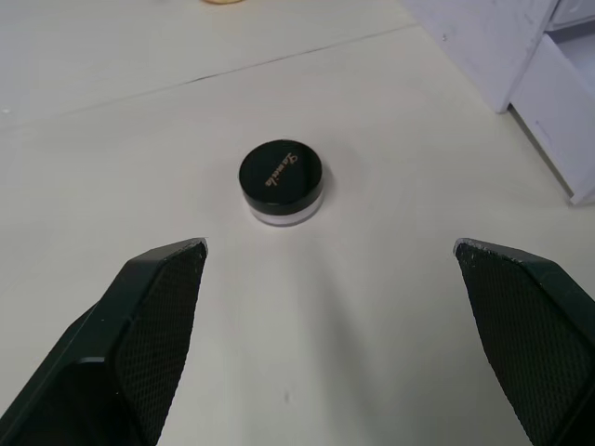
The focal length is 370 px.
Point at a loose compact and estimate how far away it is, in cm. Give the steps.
Position in the image: (282, 180)
Endpoints: (280, 139), (280, 226)
Span in pixels = 226 - 139 = 87 px
Physical span ≈ 6.0 cm
Distance = focal length · physical span / span in pixels = 370 · 6.0 / 87 = 25.5 cm
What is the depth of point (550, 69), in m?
0.228
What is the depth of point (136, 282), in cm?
6.7
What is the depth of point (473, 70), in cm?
28.5
